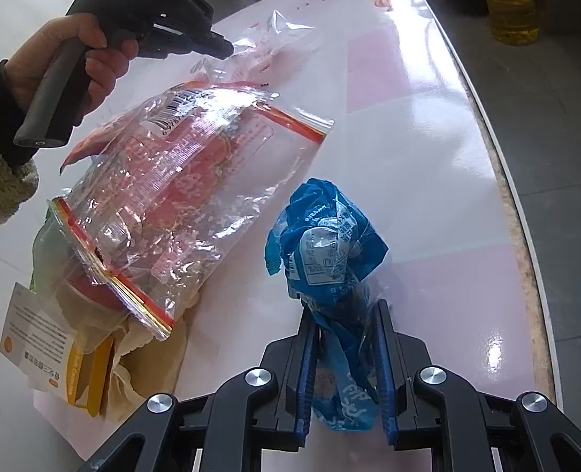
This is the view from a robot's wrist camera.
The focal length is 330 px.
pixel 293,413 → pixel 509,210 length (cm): 11
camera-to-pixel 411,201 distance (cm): 14
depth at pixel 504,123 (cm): 60
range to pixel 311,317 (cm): 10
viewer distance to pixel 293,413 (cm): 7
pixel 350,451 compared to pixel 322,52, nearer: pixel 350,451
